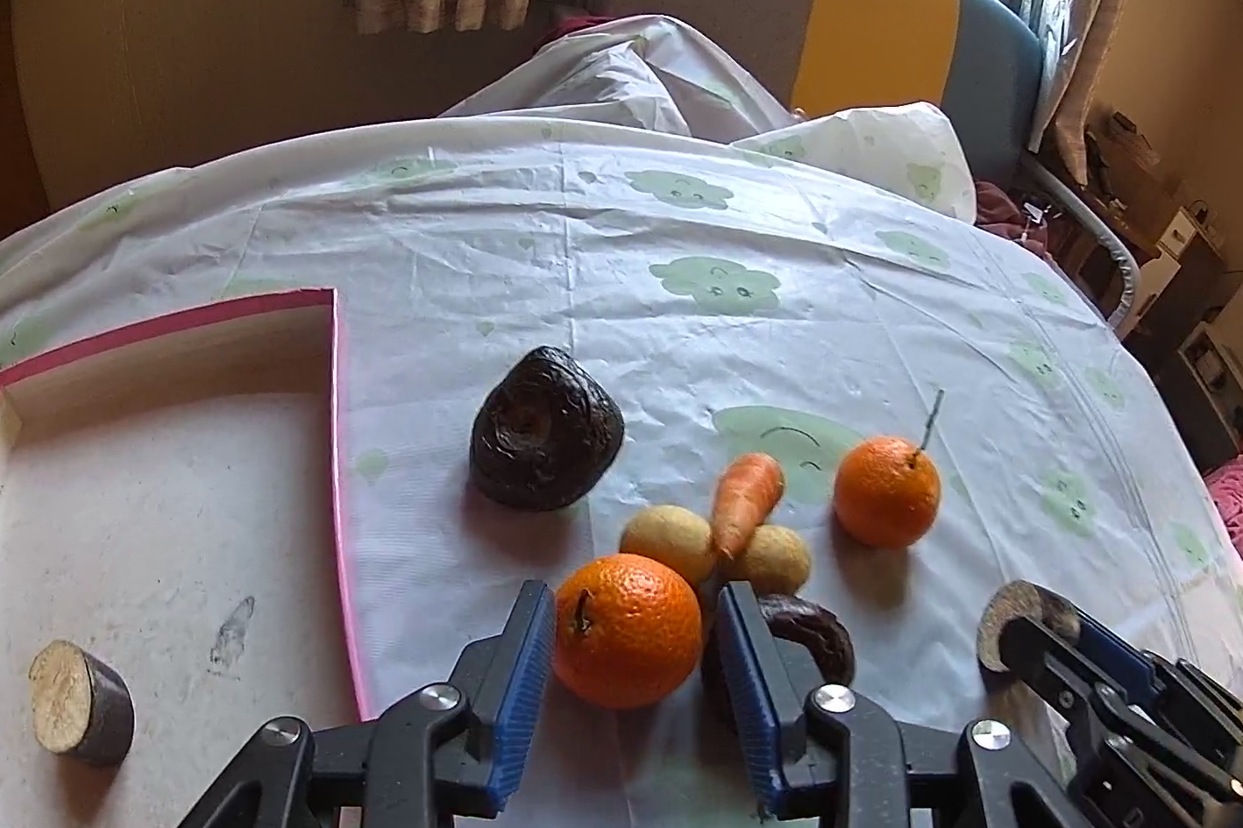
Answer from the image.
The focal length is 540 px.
<question>Set the gripper width for the carrot: how wide is it? Use a full sentence.</question>
<answer>The carrot measures 1.8cm across.</answer>
<question>The orange at (629,617) is how far from the camera? Use a full sentence.</question>
<answer>From the lens, the orange at (629,617) is about 11.8cm away.</answer>
<question>Please compute the straight-line distance between the orange at (629,617) and the carrot at (751,483). Use a full sentence.</question>
<answer>The carrot at (751,483) lies at a distance from the orange at (629,617) of about 6.5cm.</answer>
<question>how far away is the carrot from the camera in this shot
Use a full sentence.</question>
<answer>The distance between the lens and the carrot is 16.3cm.</answer>
